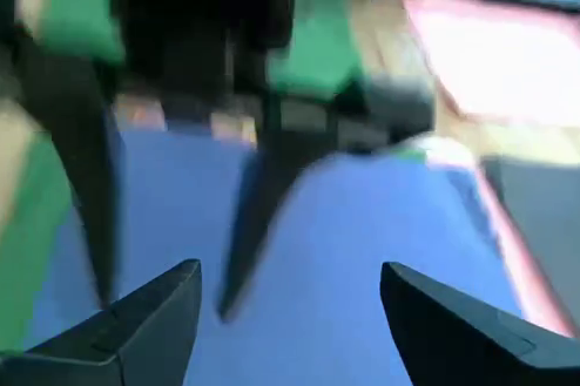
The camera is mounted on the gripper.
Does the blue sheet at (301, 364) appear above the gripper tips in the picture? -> no
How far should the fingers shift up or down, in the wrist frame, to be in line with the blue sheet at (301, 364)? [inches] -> down by 3.9
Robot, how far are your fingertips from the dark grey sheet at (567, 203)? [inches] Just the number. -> 13.7
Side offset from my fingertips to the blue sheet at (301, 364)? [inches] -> right by 0.5
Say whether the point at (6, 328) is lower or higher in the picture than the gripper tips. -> lower
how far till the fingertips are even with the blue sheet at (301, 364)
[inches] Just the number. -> 3.0
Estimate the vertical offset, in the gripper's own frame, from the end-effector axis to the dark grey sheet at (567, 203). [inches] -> down by 2.1
